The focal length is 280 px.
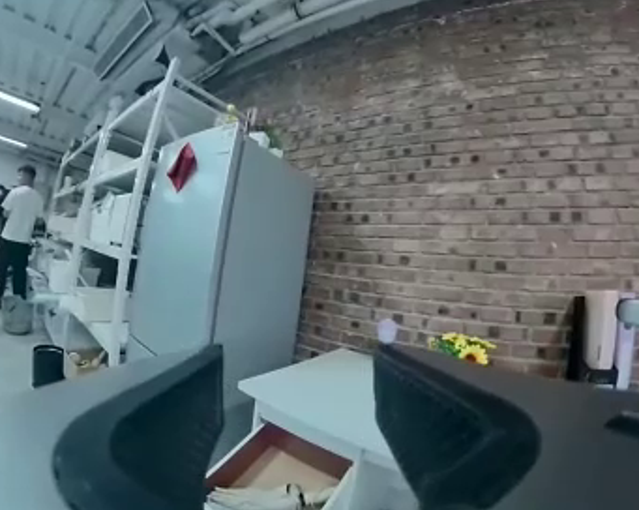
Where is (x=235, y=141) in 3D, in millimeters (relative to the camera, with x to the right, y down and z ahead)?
(-284, -376, 872)

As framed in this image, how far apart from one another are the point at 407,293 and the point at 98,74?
139.19 inches

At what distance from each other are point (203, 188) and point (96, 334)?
1.014 m

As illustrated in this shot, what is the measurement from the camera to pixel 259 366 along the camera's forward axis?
110.9 centimetres

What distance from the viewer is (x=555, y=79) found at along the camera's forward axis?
84.1 centimetres

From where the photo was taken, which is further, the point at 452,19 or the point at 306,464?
the point at 452,19

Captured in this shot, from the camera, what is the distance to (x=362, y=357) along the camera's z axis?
1.178 meters

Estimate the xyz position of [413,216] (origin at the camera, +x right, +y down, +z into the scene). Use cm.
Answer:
(39.4, -15.4, 115.6)

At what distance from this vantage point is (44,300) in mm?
1426

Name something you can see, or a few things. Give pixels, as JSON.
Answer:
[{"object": "umbrella", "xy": [276, 492]}]

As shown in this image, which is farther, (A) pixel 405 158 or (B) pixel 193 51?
(B) pixel 193 51

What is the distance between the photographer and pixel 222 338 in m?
0.929

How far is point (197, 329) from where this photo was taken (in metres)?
0.870

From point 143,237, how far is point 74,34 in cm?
291.3

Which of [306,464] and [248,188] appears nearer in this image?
[306,464]

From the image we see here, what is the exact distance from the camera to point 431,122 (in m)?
1.130

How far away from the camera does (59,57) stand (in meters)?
1.888

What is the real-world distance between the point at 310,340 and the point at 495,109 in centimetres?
132.1
